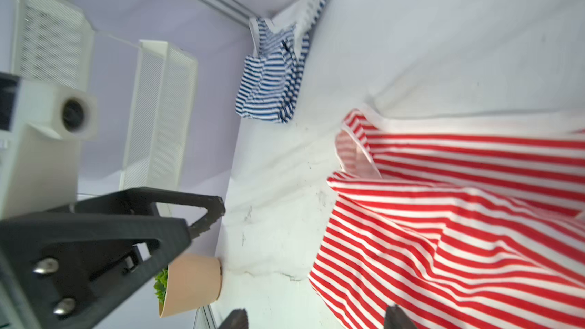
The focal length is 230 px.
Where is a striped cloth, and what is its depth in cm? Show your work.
Position in the image: (270, 85)
Opposite edges: (263, 119), (281, 29)
Span in the image = sqrt((281 - 263)**2 + (119 - 29)**2) = 92 px
Actual span ~ 18.7 cm
Distance = focal length * actual span / span in the image = 230 * 18.7 / 92 = 46.8 cm
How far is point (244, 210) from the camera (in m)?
0.530
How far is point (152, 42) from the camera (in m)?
0.430
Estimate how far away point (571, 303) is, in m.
0.126
